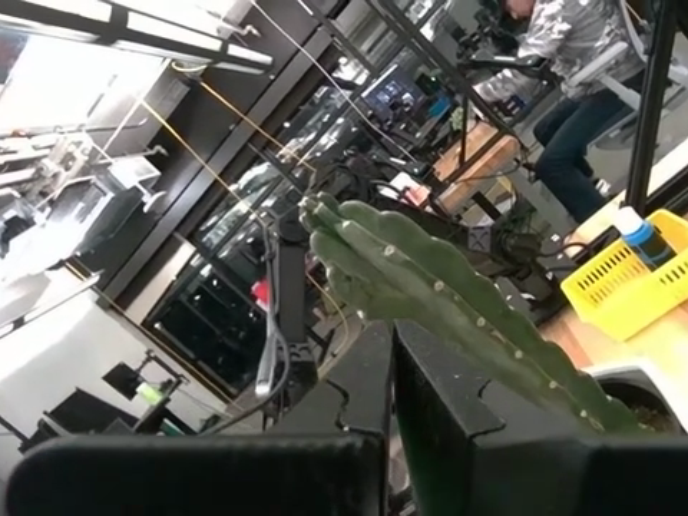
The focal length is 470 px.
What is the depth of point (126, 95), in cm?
402.0
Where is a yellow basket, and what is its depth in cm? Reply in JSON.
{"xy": [605, 287], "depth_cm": 60.9}
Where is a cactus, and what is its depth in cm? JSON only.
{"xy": [402, 277], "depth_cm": 25.0}
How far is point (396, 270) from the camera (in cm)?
24.8
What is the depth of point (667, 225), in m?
0.556
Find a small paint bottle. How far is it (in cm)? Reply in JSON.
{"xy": [647, 244], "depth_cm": 53.6}
